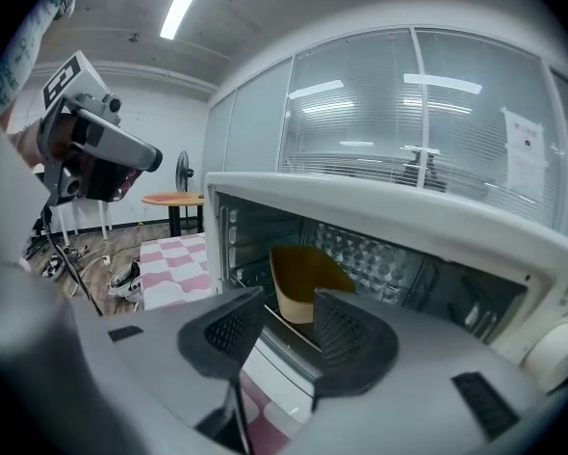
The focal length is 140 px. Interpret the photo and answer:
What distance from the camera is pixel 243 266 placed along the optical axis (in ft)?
0.95

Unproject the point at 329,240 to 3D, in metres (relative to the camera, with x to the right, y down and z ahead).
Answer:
(0.109, 0.032, 0.339)

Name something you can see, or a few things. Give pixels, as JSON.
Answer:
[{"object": "container", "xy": [305, 281]}]

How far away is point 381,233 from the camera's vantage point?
0.213ft

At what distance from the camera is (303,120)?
98.8 centimetres

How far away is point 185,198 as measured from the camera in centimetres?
150.3

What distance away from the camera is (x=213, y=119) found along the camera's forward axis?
6.742 ft

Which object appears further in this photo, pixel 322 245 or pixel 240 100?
pixel 240 100

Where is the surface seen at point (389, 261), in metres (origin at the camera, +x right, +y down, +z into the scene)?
(0.209, 0.071, 0.248)

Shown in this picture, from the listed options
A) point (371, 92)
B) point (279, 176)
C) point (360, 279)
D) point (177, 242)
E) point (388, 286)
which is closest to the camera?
point (279, 176)

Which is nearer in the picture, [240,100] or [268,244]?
[268,244]

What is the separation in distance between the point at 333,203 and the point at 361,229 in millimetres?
21

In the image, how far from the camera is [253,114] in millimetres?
1361

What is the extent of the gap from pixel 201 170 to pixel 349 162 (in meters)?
2.71

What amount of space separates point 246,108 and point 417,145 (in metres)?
1.79

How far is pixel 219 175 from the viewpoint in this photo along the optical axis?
0.587ft

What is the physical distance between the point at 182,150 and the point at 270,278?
3075 mm

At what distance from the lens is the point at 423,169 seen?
54.5cm
